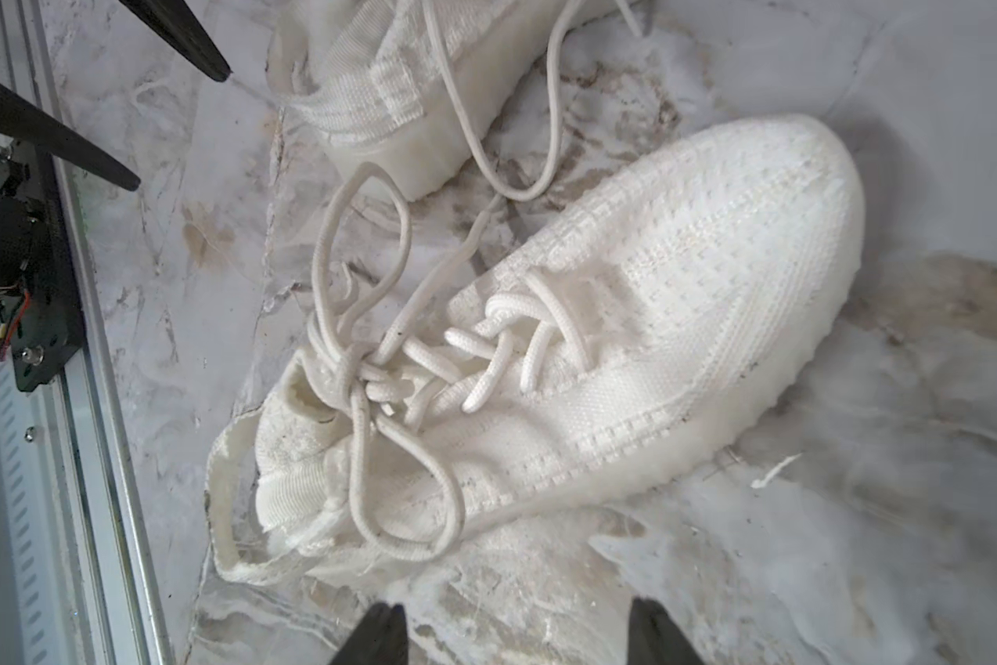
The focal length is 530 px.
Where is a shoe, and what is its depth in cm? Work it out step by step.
Pixel: (629, 338)
Edge pixels: (279, 382), (835, 316)
Apparent size = √((835 - 279)² + (382 - 316)²) = 560 px
Real size ≈ 17.1 cm
Depth = focal length · real size / apparent size = 530 · 17.1 / 560 = 16.2 cm
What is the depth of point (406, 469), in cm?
16.2
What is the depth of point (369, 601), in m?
0.229
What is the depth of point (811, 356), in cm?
15.7
